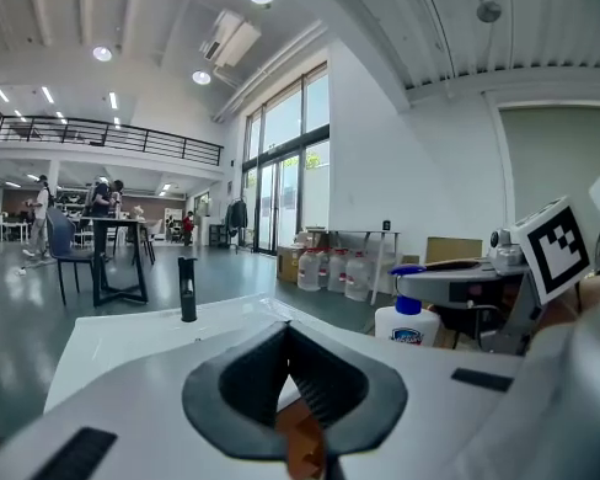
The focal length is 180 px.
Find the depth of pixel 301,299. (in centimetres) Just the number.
196.1
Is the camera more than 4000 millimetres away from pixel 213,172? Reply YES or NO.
YES
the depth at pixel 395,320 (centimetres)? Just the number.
19.0
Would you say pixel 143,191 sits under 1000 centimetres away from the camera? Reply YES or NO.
YES
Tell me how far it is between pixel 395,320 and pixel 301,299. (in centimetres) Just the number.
185.6
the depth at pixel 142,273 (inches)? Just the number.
50.8
